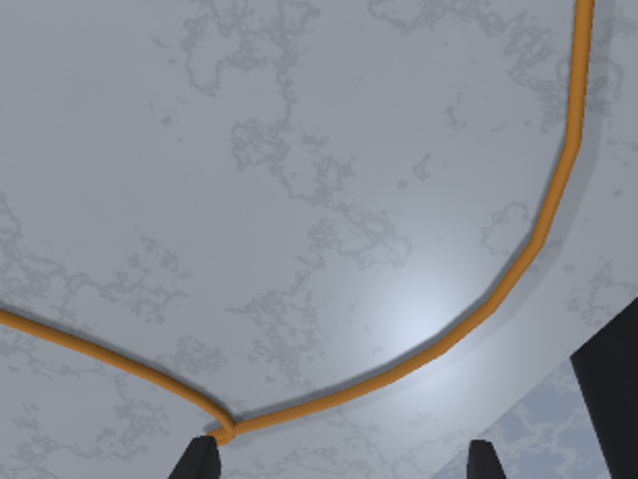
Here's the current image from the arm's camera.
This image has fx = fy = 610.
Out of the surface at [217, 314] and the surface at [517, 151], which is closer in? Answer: the surface at [517, 151]
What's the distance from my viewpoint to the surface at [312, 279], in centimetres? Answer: 23.4 centimeters
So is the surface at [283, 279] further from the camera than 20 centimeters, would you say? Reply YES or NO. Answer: YES
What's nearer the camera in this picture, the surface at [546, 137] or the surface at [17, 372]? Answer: the surface at [546, 137]
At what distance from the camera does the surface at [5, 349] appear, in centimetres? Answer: 26.9 centimeters
